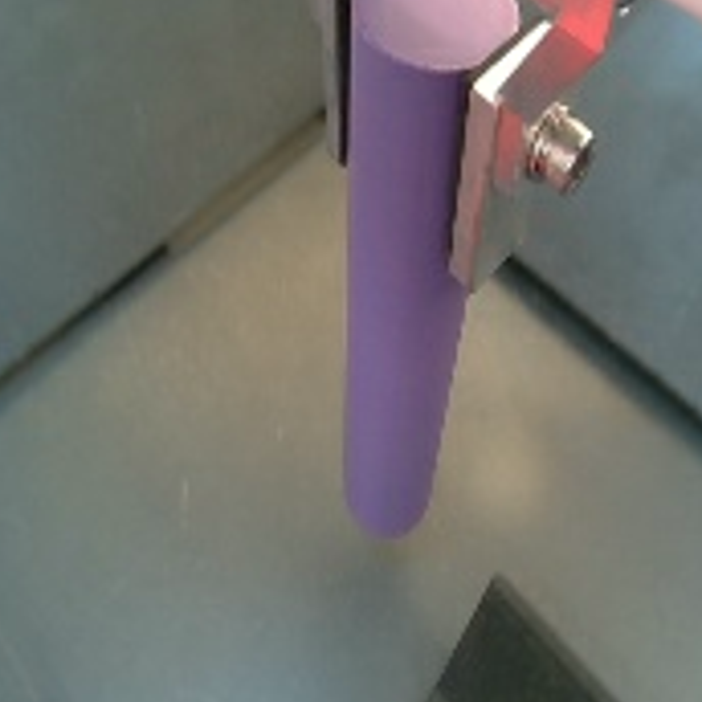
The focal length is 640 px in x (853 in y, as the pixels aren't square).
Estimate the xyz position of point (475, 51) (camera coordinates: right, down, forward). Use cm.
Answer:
(2.4, -4.3, 11.8)

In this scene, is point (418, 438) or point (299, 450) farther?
point (299, 450)

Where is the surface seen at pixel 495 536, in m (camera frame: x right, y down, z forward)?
(0.061, 0.058, 0.267)

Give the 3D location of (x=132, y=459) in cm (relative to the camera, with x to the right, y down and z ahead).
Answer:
(-9.4, 3.5, 28.2)

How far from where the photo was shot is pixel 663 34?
0.283 meters

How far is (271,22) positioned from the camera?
0.350 meters

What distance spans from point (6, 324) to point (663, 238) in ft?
0.983

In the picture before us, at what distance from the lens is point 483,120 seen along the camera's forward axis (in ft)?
0.378

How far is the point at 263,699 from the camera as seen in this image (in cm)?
23.9

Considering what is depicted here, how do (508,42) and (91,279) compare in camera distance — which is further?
(91,279)

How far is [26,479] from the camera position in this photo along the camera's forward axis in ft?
0.911

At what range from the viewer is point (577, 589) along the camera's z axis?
0.257m

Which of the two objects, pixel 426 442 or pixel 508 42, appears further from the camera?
pixel 426 442

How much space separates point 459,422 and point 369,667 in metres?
0.090

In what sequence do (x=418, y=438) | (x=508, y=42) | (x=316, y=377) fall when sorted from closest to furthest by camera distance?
1. (x=508, y=42)
2. (x=418, y=438)
3. (x=316, y=377)

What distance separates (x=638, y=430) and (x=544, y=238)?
0.082m

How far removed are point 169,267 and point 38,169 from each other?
68 millimetres

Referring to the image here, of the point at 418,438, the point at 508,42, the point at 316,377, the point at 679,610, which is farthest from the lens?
the point at 316,377

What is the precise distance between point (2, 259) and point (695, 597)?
0.315m

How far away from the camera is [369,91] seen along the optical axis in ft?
0.430

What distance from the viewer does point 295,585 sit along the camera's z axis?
258mm

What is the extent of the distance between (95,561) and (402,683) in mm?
126

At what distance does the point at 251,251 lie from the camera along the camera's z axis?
0.333 metres
